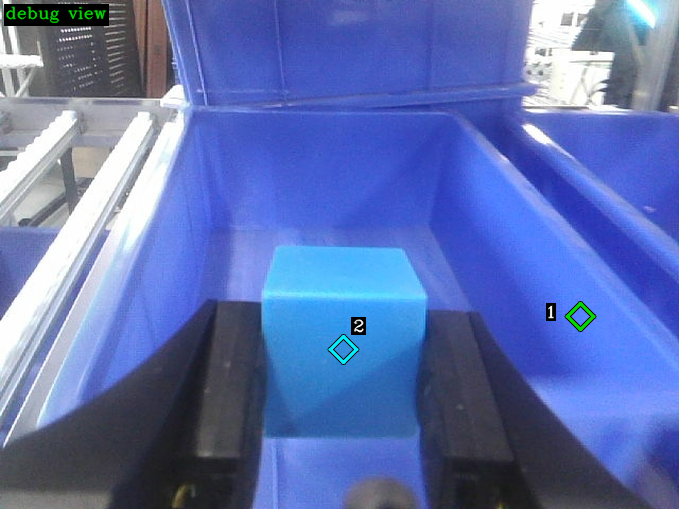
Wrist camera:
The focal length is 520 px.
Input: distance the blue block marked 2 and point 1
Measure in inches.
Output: 13.2 inches
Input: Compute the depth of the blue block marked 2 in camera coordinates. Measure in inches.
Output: 4.4 inches
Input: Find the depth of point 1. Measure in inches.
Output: 15.3 inches
